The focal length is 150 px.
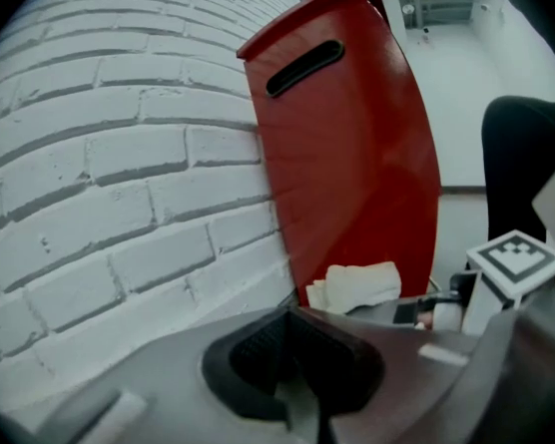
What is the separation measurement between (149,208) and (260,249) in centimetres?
17.9

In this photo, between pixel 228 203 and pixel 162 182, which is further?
pixel 228 203

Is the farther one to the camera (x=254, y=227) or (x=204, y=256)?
(x=254, y=227)

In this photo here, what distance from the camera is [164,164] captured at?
0.155m

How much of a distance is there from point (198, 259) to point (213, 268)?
0.085 ft

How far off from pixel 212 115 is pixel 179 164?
0.314 ft

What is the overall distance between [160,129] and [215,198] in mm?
118

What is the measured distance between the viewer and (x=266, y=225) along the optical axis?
0.277m

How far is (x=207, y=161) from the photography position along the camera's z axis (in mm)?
195

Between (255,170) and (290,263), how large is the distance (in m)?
0.195

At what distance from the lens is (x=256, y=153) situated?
25.8 cm

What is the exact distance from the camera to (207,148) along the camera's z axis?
194 millimetres

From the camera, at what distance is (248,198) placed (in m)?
0.248

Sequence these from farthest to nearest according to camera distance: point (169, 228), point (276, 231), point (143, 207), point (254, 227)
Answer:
point (276, 231)
point (254, 227)
point (169, 228)
point (143, 207)

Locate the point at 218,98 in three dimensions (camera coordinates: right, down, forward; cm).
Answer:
(-9.5, -20.1, 19.8)

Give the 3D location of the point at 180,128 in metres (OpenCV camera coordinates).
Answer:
(-0.128, -0.126, 0.164)

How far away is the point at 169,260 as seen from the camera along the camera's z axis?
0.159 m

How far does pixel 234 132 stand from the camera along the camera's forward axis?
0.736 ft

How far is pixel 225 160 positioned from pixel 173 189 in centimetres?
8.8

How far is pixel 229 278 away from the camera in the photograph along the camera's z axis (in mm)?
213

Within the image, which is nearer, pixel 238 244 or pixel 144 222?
pixel 144 222

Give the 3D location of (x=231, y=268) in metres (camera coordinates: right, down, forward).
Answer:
(-0.072, 0.072, 0.218)

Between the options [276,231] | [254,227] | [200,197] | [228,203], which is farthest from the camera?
[276,231]
